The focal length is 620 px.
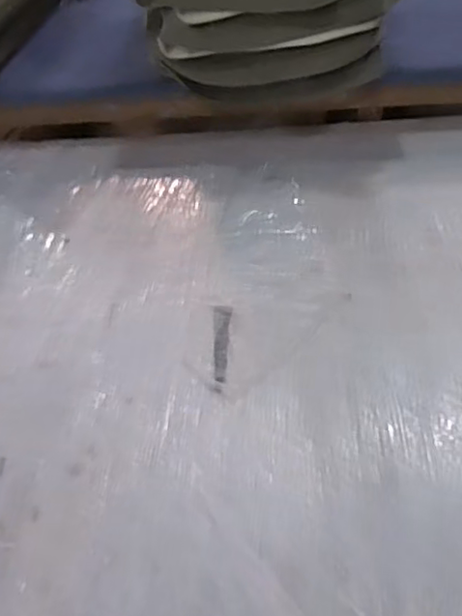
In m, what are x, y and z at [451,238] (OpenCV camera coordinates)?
(0.400, -0.127, 1.055)

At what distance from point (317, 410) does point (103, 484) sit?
315 millimetres

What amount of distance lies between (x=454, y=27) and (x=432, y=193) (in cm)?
43.3

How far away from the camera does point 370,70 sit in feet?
3.665

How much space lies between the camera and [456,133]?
122.7 cm

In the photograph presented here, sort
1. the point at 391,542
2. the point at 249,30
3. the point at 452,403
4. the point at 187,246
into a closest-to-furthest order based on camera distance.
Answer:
the point at 391,542 → the point at 452,403 → the point at 249,30 → the point at 187,246

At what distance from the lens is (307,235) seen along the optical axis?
1126 mm

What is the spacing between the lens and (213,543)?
0.863m

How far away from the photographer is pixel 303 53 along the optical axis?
110.2cm

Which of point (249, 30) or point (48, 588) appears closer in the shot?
point (48, 588)

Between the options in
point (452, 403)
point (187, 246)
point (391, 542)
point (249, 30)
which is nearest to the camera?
point (391, 542)

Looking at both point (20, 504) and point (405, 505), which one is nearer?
point (405, 505)

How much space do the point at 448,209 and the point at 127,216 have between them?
623mm

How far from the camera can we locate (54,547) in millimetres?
906

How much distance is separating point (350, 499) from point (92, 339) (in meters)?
0.502

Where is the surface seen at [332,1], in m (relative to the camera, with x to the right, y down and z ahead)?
(0.177, -0.533, 1.017)

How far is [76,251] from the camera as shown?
1237mm

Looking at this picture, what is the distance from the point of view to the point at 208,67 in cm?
113.6

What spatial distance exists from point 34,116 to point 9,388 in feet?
2.168

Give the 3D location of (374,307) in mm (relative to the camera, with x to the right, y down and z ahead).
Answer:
(244, -4, 1008)

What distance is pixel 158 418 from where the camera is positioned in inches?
38.70

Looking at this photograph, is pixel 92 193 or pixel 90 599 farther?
pixel 92 193

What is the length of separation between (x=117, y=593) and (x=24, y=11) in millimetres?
1142
